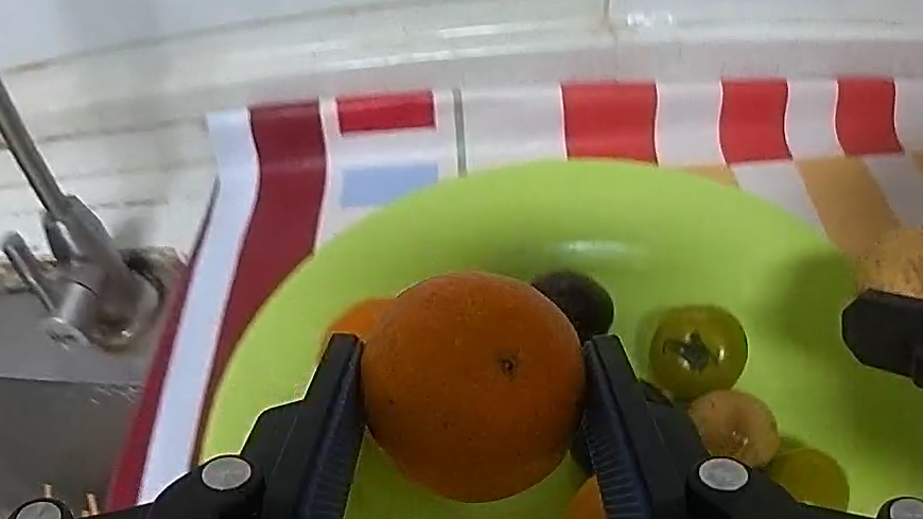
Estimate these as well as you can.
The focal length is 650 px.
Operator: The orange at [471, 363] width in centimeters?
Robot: Close to 3.5 cm.
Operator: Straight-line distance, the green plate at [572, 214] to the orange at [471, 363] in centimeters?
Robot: About 14.6 cm, straight-line.
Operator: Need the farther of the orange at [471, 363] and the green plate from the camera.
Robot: Looks like the green plate.
